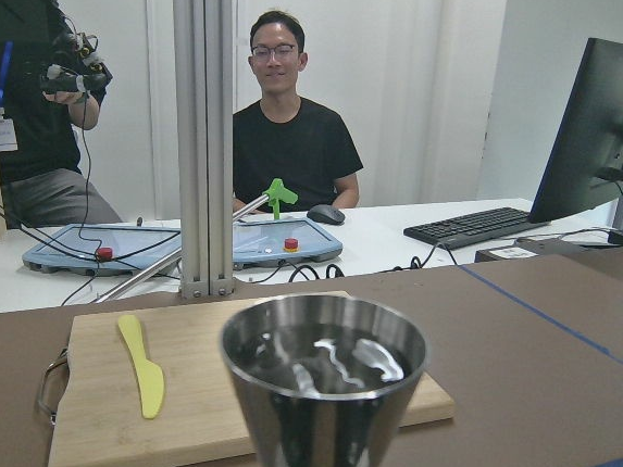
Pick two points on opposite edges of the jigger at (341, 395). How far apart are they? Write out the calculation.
Actual size ≈ 3.6 cm
Endpoints: (237, 395), (411, 395)
Size in pixels = 411 - 237 = 174 px
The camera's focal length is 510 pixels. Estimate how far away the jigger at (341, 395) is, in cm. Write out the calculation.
Distance from the camera = focal length · actual size / size in pixels = 510 · 3.6 / 174 = 10.6 cm
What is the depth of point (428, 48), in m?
2.476
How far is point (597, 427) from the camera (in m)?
0.440
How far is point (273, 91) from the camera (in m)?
1.666
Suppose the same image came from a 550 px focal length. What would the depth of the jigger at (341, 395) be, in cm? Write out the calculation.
Distance from the camera = focal length · actual size / size in pixels = 550 · 3.6 / 174 = 11.4 cm
